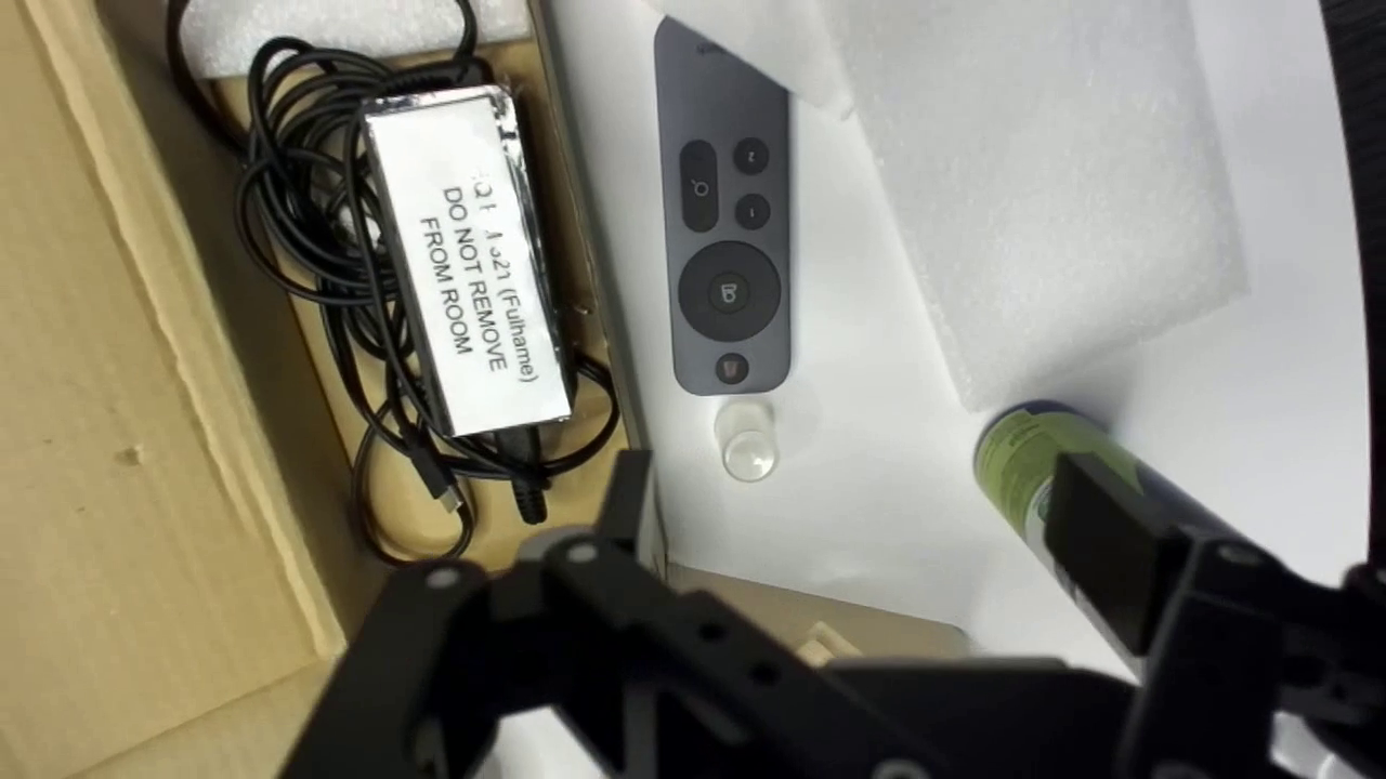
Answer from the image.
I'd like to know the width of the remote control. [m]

About 0.045 m

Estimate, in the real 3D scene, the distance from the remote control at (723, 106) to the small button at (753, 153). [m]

About 0.019 m

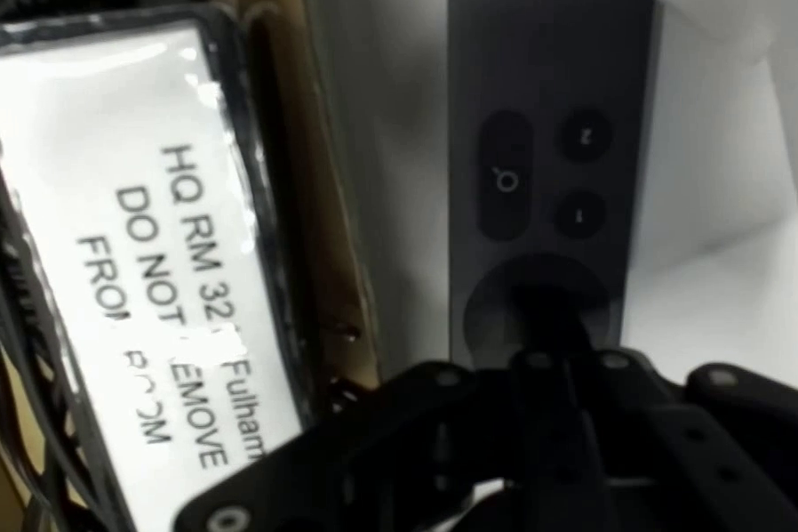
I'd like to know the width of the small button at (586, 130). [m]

About 0.012 m

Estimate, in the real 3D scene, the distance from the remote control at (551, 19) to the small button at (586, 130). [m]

About 0.026 m

